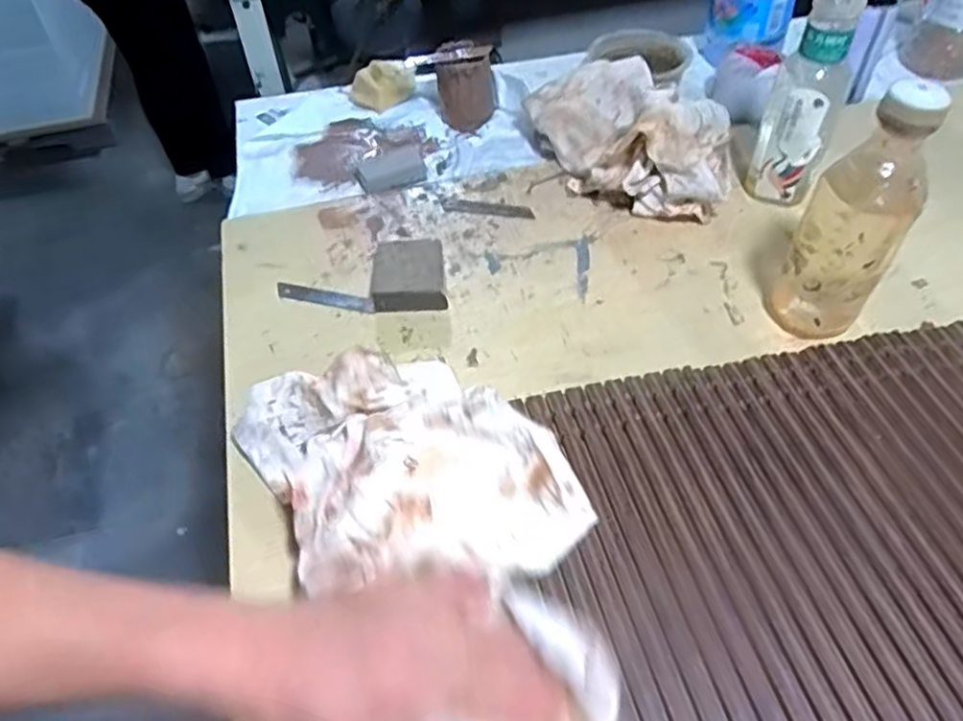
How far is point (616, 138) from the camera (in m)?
0.675
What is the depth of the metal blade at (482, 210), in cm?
72.2
